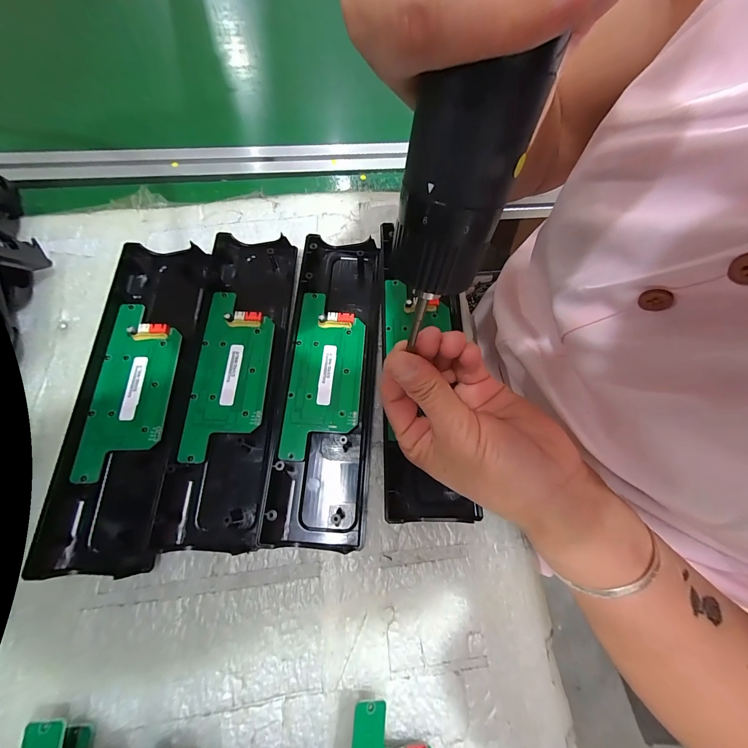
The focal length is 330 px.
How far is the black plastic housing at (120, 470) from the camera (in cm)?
24.8
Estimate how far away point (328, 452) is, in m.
0.25
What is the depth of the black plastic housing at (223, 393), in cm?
25.5
